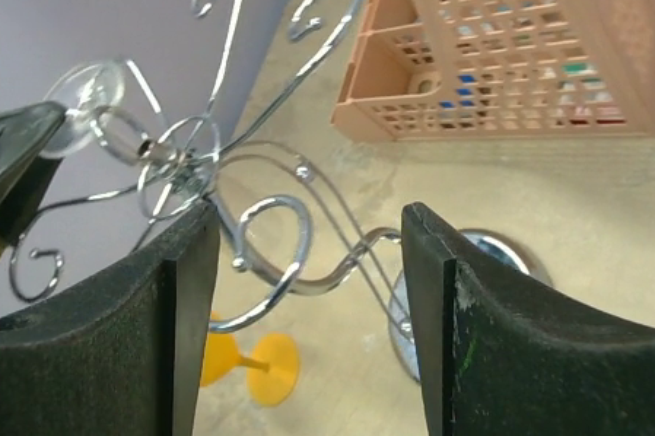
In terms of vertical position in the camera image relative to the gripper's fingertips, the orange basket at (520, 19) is further up.
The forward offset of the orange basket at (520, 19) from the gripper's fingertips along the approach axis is 8.5 in.
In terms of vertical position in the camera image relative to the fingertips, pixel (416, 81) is further up.
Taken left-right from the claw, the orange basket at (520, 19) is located 5.3 in to the right.
